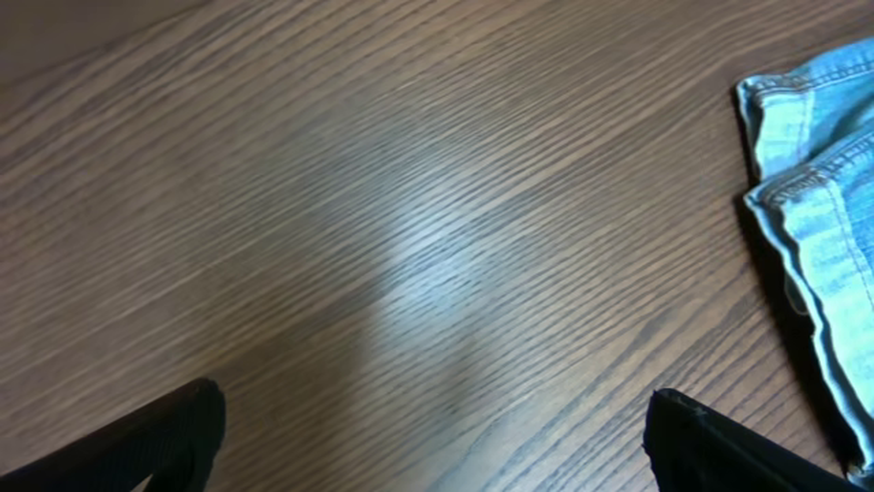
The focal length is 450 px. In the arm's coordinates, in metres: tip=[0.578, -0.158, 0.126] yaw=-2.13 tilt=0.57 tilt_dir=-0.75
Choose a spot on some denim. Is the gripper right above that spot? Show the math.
Denim: pixel (806, 107)
Going straight down, the gripper lands at: (404, 340)
Error right in the picture ≈ 0.225 m
Error up in the picture ≈ 0.130 m
Picture right, in the arm's axes = (cos(yaw), sin(yaw)) = (cos(-2.13), sin(-2.13)) = (-0.531, -0.848)
Picture up, in the arm's axes = (-sin(yaw), cos(yaw)) = (0.848, -0.531)
Move = error right × picture right + error up × picture up = 0.225 × (-0.531, -0.848) + 0.130 × (0.848, -0.531) = (-0.009, -0.260) m
Target = tip + move = (0.578, -0.158) + (-0.009, -0.260) = (0.569, -0.418) m
Length of the move = √((-0.009)² + (-0.260)²) = 0.260 m
Lined up (within 0.02 m)? 0.260 ≥ 0.02, so no
